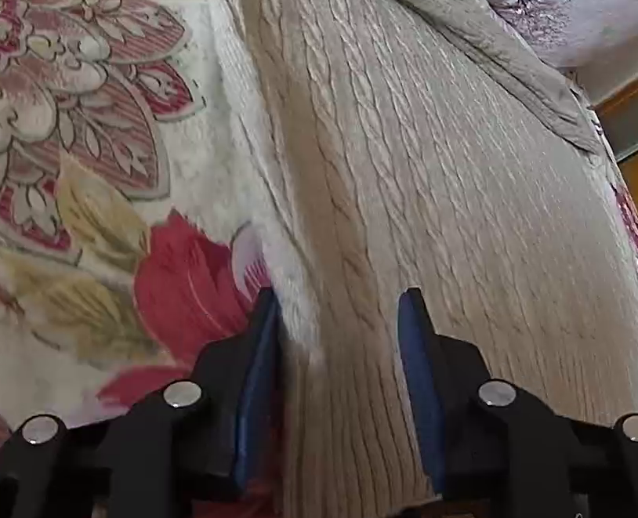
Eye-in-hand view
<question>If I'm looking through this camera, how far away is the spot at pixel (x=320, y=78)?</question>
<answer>about 183 mm</answer>
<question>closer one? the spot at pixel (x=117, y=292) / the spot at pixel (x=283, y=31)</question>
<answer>the spot at pixel (x=117, y=292)</answer>
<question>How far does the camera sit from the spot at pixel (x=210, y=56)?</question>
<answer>about 153 mm</answer>
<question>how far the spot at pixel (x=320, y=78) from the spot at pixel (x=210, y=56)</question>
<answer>about 50 mm</answer>
